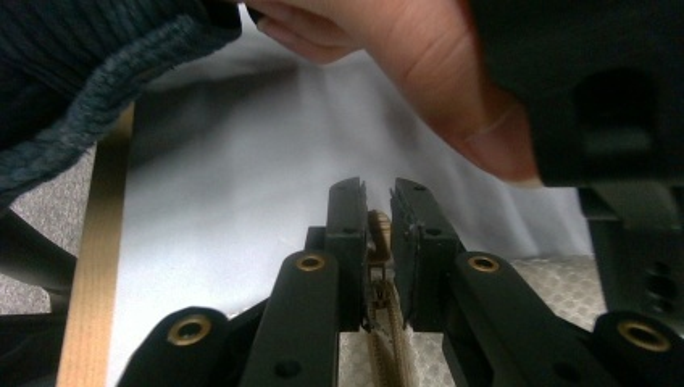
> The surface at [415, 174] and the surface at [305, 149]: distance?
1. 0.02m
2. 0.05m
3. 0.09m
2
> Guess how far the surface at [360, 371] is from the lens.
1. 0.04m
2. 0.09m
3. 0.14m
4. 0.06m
2
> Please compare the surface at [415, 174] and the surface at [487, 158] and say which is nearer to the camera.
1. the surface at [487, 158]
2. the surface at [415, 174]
1
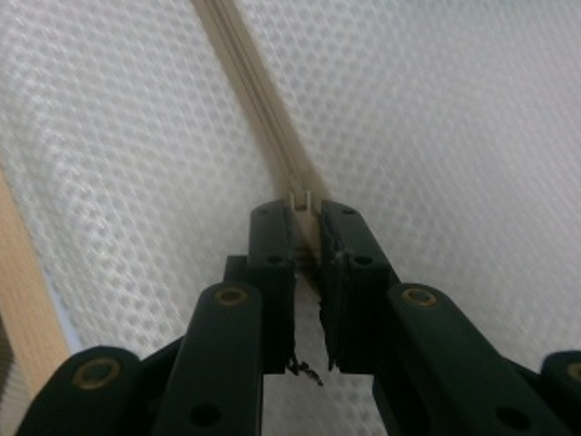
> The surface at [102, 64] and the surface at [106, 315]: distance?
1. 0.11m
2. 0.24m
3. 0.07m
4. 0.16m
3
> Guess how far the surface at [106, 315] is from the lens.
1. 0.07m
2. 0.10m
2
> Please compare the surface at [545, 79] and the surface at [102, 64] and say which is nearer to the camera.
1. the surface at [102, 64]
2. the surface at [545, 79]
1
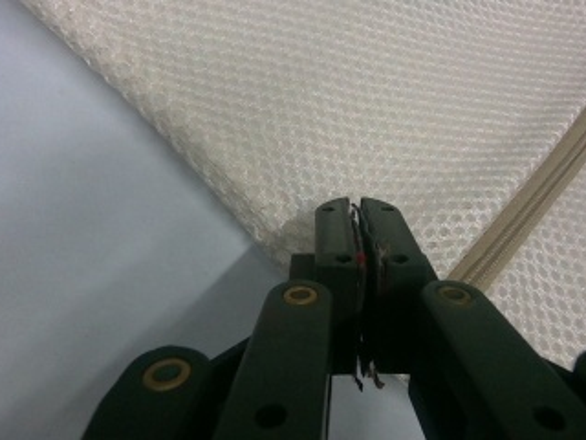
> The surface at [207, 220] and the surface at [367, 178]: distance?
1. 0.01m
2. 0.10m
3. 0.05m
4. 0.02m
3
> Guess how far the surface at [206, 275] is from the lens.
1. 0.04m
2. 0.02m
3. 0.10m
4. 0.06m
3
